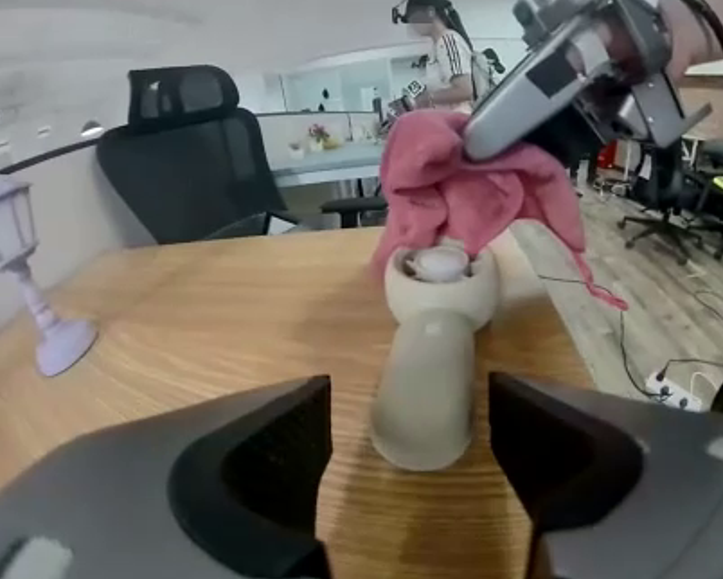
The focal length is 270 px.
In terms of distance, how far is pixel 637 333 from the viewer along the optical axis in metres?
0.844

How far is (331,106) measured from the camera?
4.445 meters

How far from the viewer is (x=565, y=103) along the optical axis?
9.7 cm

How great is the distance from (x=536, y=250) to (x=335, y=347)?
185.3cm

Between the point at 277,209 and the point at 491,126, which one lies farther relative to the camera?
the point at 277,209

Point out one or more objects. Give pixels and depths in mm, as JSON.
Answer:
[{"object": "fan", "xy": [430, 360], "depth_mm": 118}]

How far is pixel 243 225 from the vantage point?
783 millimetres

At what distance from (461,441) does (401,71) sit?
17.561 ft

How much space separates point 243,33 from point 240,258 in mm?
5750

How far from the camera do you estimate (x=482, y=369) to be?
0.477 ft

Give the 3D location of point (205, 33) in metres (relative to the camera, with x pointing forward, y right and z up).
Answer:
(3.458, -3.131, 4.451)

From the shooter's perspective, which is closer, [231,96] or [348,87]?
[231,96]

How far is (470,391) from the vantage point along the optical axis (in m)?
0.109

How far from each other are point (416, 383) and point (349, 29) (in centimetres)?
539.8

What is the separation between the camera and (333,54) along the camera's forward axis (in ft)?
12.140

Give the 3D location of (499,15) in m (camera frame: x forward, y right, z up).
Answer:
(2.677, 2.037, 4.451)

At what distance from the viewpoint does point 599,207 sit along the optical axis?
6.222 ft

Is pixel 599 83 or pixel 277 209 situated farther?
pixel 277 209
